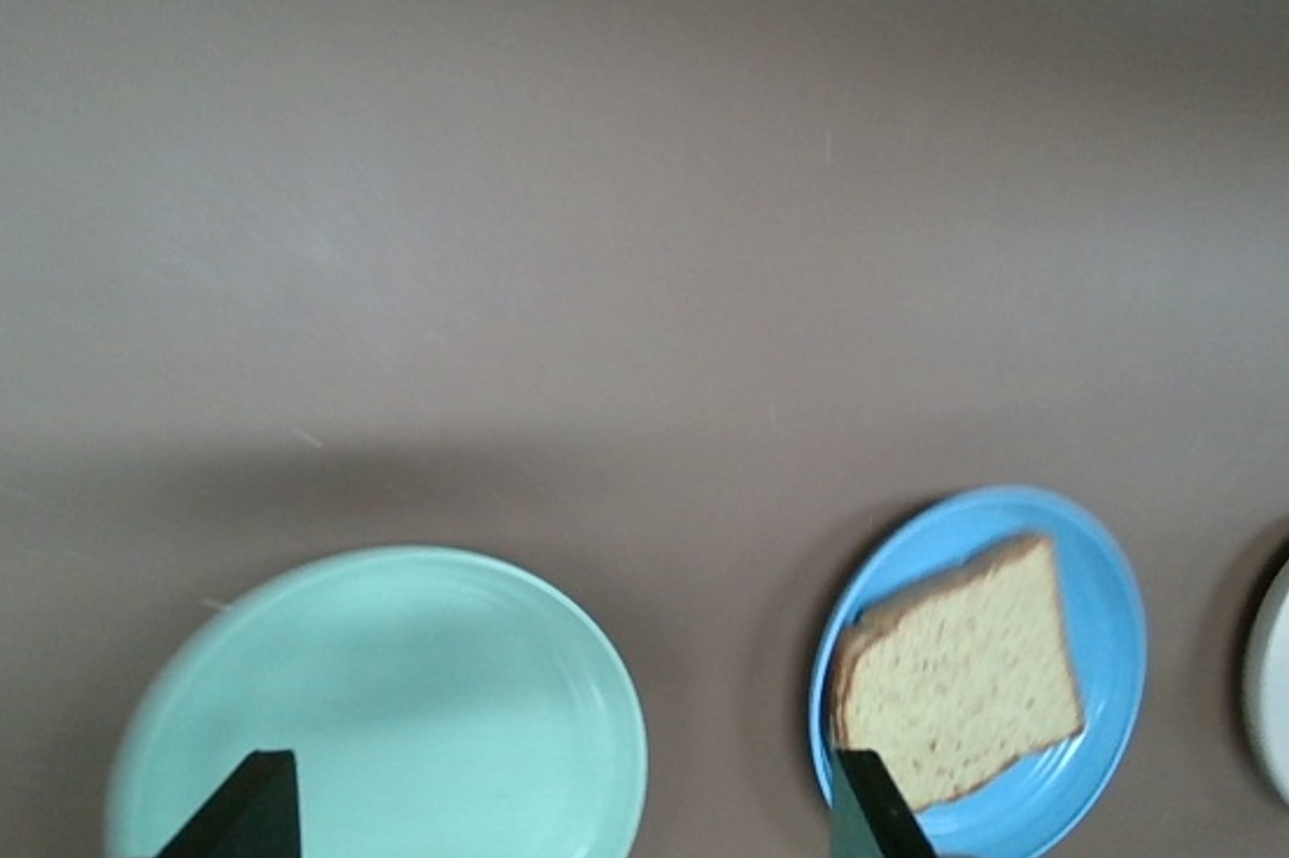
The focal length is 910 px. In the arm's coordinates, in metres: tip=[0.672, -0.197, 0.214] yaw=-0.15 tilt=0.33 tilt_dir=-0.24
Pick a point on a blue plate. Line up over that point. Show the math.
Blue plate: at (1106, 616)
Where the gripper would land: (430, 522)
Error right in the picture ≈ 0.352 m
Error up in the picture ≈ -0.082 m
Picture right, in the arm's axes = (cos(yaw), sin(yaw)) = (cos(-0.15), sin(-0.15)) = (0.989, -0.149)
Picture up, in the arm's axes = (-sin(yaw), cos(yaw)) = (0.149, 0.989)
Move = error right × picture right + error up × picture up = 0.352 × (0.989, -0.149) + (-0.082) × (0.149, 0.989) = (0.336, -0.134) m
Goal = tip + move = (0.672, -0.197) + (0.336, -0.134) = (1.008, -0.331) m
Length of the move = √(0.336² + (-0.134)²) = 0.362 m
Already lined up (within 0.02 m)? 0.362 ≥ 0.02, so no
